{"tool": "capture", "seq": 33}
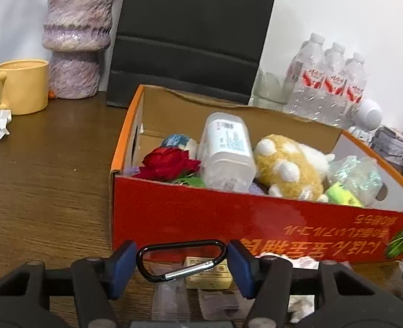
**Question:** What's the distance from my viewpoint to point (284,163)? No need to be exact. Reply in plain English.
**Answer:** Looking through the camera, point (284,163) is about 27 cm away.

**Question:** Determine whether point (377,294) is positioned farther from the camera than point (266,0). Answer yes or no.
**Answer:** No

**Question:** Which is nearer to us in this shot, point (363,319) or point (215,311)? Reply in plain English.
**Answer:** In the comparison between point (363,319) and point (215,311), the closer to the camera is point (363,319).

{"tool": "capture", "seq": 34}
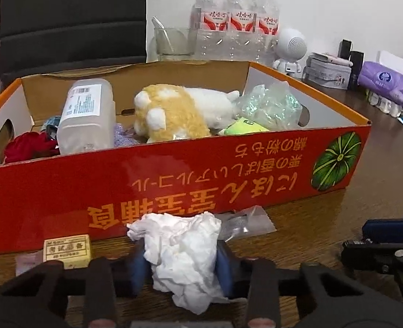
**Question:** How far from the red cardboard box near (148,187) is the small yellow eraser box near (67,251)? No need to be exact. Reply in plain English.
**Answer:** From the small yellow eraser box near (67,251) to the red cardboard box near (148,187) it is 6 cm.

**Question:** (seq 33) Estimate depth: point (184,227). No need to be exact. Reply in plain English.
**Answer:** The camera's distance to point (184,227) comes out to 17 cm.

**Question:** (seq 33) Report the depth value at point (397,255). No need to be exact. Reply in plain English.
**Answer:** The z-distance from the camera to point (397,255) is 24 cm.

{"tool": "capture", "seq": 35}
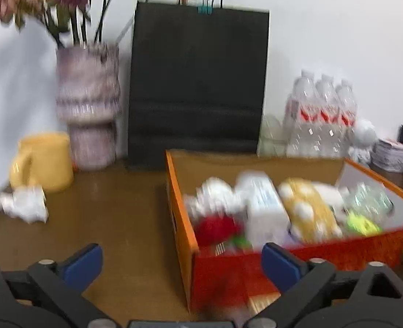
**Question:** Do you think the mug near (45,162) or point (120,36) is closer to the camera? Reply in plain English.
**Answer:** Of the two, the mug near (45,162) and point (120,36), the one nearest the camera is the mug near (45,162).

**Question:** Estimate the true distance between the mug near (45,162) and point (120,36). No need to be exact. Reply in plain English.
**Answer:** The distance of the mug near (45,162) from point (120,36) is about 32 cm.

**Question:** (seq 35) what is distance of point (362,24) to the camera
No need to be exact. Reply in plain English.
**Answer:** In camera coordinates, point (362,24) has a depth of 60 cm.

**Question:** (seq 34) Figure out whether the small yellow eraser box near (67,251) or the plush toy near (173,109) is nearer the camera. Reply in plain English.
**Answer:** For the plush toy near (173,109) versus the small yellow eraser box near (67,251), closer to the camera is the small yellow eraser box.

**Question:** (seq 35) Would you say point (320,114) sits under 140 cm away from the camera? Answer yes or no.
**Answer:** Yes

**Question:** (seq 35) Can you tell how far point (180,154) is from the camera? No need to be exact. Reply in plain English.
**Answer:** From where the picture was taken, point (180,154) is about 39 cm away.

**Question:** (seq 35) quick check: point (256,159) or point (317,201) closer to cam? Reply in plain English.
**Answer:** From the camera's viewpoint, the closer of point (256,159) and point (317,201) is point (317,201).

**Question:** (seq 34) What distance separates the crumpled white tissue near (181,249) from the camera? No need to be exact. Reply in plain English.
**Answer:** The crumpled white tissue near (181,249) lies at roughly 13 cm from the camera.

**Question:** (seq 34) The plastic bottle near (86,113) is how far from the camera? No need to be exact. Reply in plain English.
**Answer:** The z-distance from the camera to the plastic bottle near (86,113) is 19 cm.

